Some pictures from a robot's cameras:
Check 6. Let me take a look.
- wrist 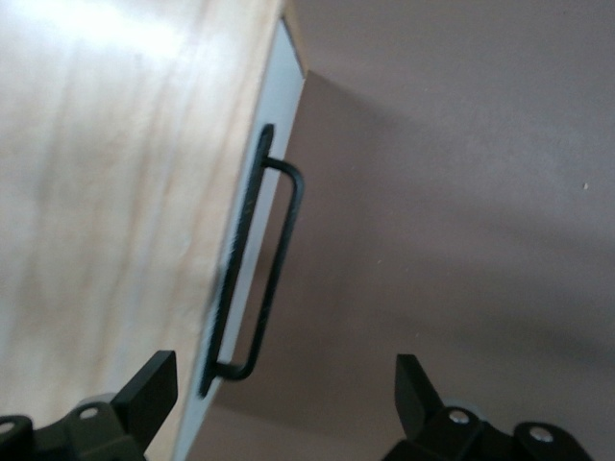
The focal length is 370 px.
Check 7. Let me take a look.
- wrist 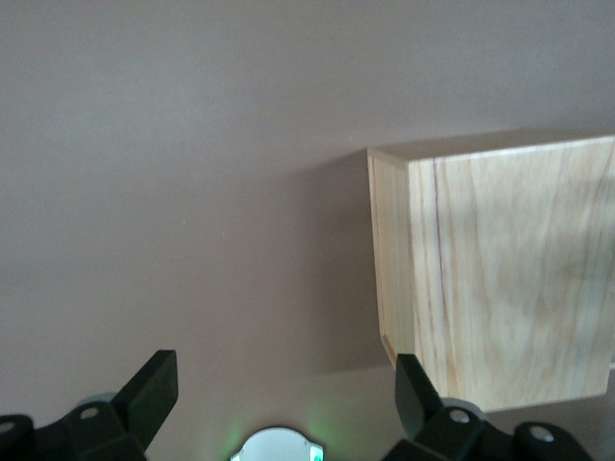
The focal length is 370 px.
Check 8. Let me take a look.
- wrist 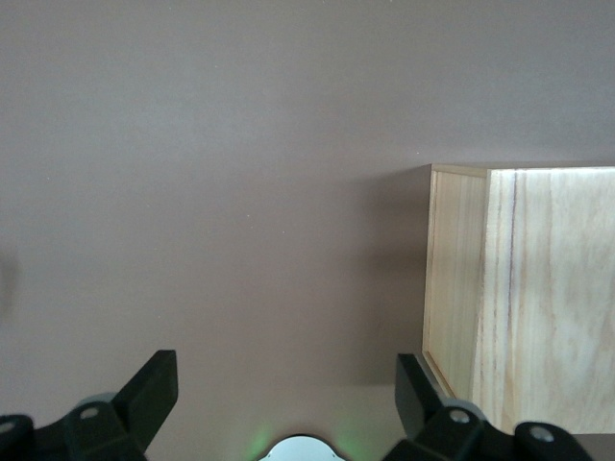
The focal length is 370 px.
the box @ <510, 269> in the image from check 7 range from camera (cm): 43.3
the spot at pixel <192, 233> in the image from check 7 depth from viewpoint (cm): 61.4
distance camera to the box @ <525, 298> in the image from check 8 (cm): 44.1
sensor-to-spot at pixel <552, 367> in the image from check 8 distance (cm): 46.1
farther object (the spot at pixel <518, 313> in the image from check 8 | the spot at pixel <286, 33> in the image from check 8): spot at pixel <286, 33> in the image from check 8
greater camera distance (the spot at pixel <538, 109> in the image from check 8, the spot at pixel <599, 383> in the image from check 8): spot at pixel <538, 109> in the image from check 8
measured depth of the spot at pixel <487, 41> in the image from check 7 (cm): 55.6
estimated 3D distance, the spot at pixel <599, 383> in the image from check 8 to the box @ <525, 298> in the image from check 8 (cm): 15.6
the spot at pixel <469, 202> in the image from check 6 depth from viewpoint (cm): 39.6
